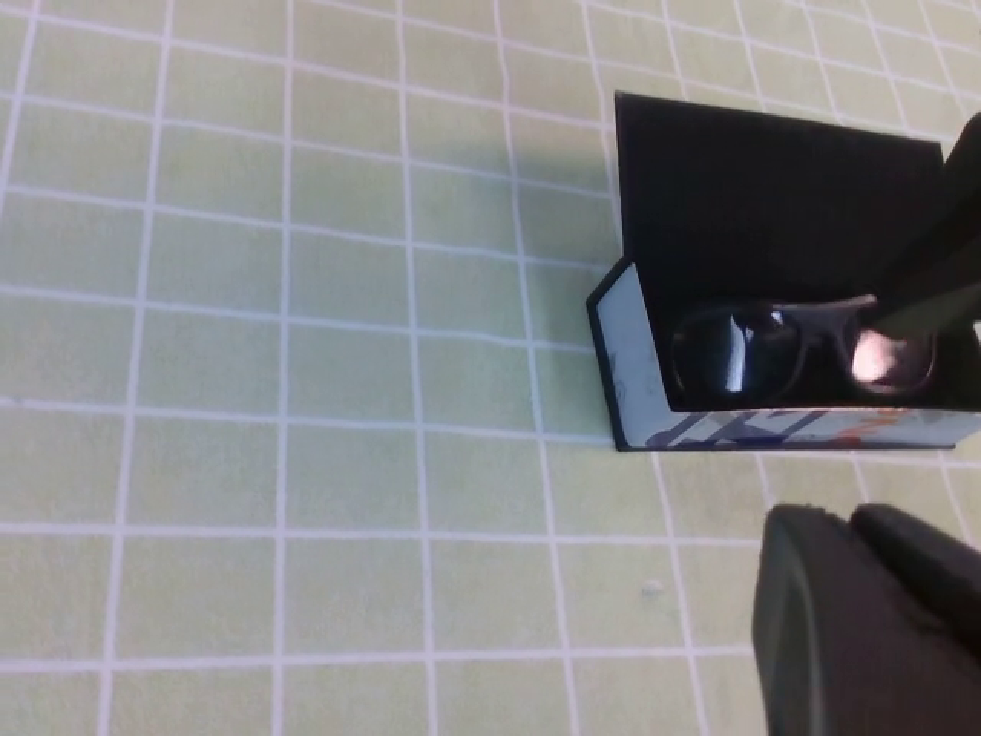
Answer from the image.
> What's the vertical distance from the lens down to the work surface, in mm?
293 mm
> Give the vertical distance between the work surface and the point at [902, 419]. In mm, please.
23 mm
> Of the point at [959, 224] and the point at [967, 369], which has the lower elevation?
The point at [967, 369]
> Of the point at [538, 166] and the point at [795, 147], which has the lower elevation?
The point at [538, 166]
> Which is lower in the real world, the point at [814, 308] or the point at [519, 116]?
The point at [519, 116]
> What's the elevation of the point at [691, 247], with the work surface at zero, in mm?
43 mm
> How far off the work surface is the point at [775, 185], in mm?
49 mm
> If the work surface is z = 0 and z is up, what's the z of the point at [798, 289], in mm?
41 mm
